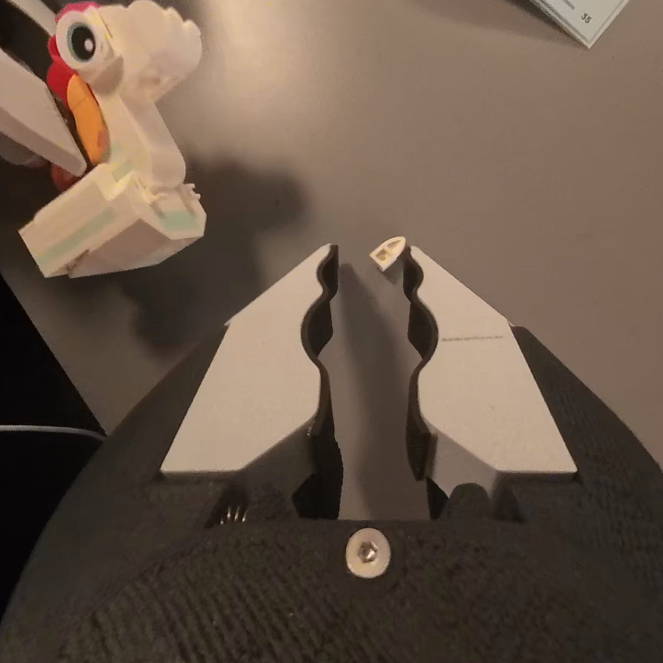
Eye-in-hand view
At what distance from the camera does the point at <301, 298> appear (cm)? Reply in plain English. -> By my estimate, the point at <301, 298> is 10.6 cm from the camera.
Need depth of the point at <444, 9> from the camera. Give it in cm. Reply in plain English. -> The scene depth at the point at <444, 9> is 14.0 cm.
What's the spatial distance between the point at <273, 227> and the point at <444, 9> (cm)? Reply in plain English. -> Measured point to point, the point at <273, 227> and the point at <444, 9> are 11.5 cm apart.
How far is the point at <465, 618> from me, looking through this camera (cm)? Reply in plain English. -> Looking through the camera, the point at <465, 618> is about 4.8 cm away.
does the point at <127, 157> sit closer to the lens than the point at <304, 235> does
Reply YES or NO. -> YES
